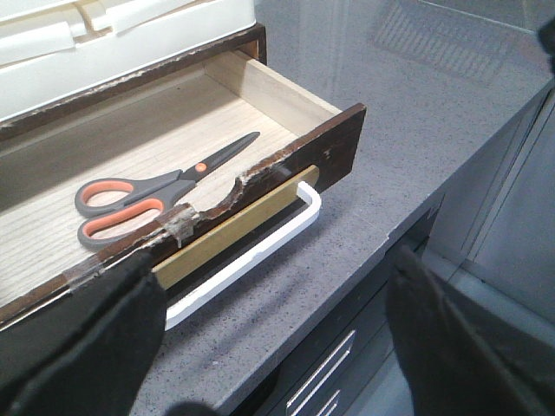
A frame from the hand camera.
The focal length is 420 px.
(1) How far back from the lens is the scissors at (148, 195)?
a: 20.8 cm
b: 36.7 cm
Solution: b: 36.7 cm
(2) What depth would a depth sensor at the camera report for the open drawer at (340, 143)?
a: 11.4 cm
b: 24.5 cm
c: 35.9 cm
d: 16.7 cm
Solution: c: 35.9 cm
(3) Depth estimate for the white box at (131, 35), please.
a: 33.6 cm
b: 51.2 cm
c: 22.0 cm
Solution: a: 33.6 cm
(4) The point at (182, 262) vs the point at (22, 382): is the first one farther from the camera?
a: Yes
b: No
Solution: a: Yes
